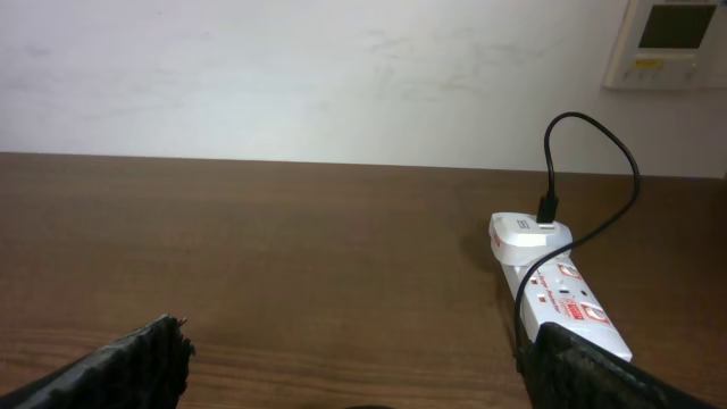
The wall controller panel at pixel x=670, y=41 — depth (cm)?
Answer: Looks like 49.9 cm.
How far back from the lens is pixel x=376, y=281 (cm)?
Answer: Its depth is about 37.6 cm.
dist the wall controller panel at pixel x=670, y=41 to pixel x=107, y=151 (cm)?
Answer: Roughly 90.2 cm.
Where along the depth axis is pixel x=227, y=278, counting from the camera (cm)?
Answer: Maybe 37.5 cm.
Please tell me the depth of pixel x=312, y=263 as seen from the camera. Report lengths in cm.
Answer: The camera is 39.9 cm from pixel x=312, y=263.
